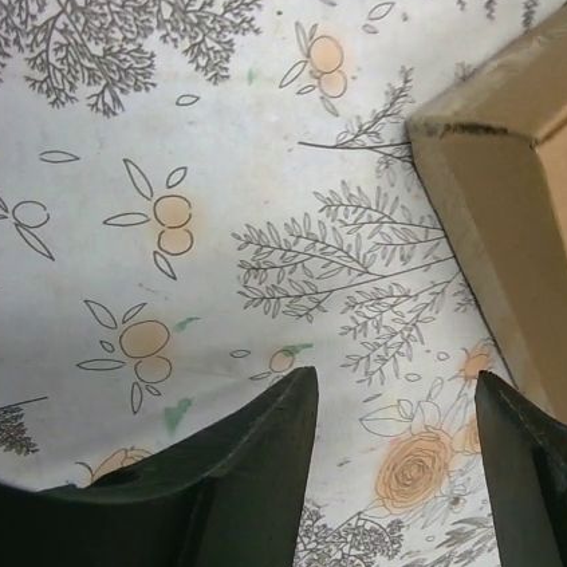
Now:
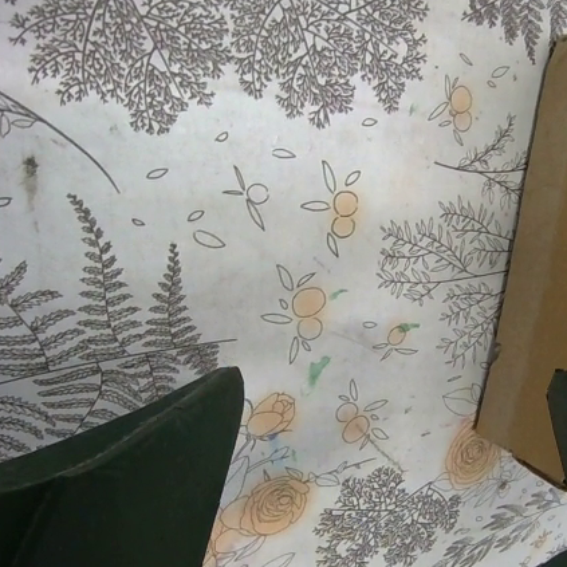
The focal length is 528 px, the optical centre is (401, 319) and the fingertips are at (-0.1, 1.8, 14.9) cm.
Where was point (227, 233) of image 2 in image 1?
out of view
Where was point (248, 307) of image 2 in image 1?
[54, 357]
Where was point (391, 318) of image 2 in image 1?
[270, 341]
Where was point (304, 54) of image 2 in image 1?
[58, 13]
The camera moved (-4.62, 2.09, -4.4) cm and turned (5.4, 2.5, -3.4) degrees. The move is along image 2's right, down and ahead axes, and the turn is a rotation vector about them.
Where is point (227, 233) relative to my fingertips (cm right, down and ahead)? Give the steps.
In image 1: out of view, so can't triangulate
Estimated depth ~ 16.3 cm
Right of the camera = (x - centre x) * depth / focal length = (227 - 401) * 16.3 / 528 = -5.4 cm
Down from the camera = (y - centre y) * depth / focal length = (233 - 319) * 16.3 / 528 = -2.7 cm
From the fingertips = (right, down, depth) - fingertips = (-5.4, -2.7, 16.3) - (-0.1, 1.8, 14.9) = (-5.3, -4.5, 1.4) cm
Would the fingertips close on that exact spot? no
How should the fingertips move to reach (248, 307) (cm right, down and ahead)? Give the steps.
In image 1: (54, 357)
Lens distortion: small
With the camera's turn undone = (54, 357) rotated by (-5.4, -2.5, 3.4) degrees = (13, 387)
Disparity in x = 13 - 248 = -235 px
Pixels from centre = 13 - 401 = -388 px
Depth = (focal length * move right - pixels from centre * move ahead) / disparity = (528 * (-4.62) - (-388) * (-4.4)) / (-235) = (-2439.36 - 1707.2) / (-235) = -4146.56 / (-235) = 17.6 cm
Right of the camera = (x - centre x) * depth / focal length = (248 - 401) * 17.6 / 528 = -5.1 cm
Down from the camera = (y - centre y) * depth / focal length = (307 - 319) * 17.6 / 528 = -0.4 cm
From the fingertips = (right, down, depth) - fingertips = (-5.1, -0.4, 17.6) - (-0.1, 1.8, 14.9) = (-5.0, -2.2, 2.7) cm
Would the fingertips close on that exact spot? no
